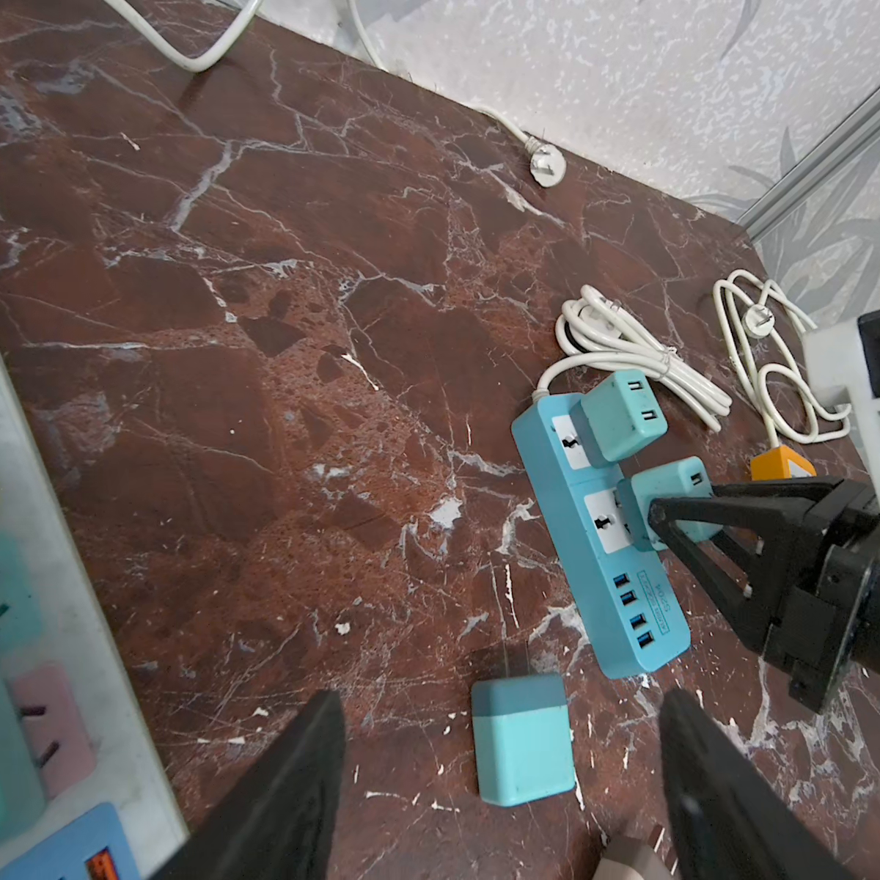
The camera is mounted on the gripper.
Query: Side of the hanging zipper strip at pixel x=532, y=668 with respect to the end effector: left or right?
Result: The camera can't see the hanging zipper strip from here.
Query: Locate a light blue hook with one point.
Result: There isn't a light blue hook in this view.
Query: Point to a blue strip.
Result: x=599, y=601
